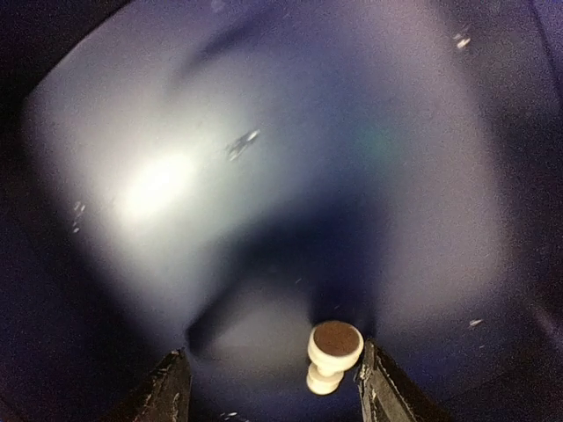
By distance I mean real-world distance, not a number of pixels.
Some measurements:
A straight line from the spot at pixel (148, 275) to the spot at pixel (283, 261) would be 44 millimeters long.
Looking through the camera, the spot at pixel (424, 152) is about 72 millimeters away.
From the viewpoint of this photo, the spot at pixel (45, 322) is 84 millimeters away.
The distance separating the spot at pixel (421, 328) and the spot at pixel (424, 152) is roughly 61 millimeters.
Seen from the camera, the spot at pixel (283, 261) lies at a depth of 86 millimeters.
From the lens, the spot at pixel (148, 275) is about 90 millimeters away.
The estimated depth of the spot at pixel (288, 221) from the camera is 81 millimeters.
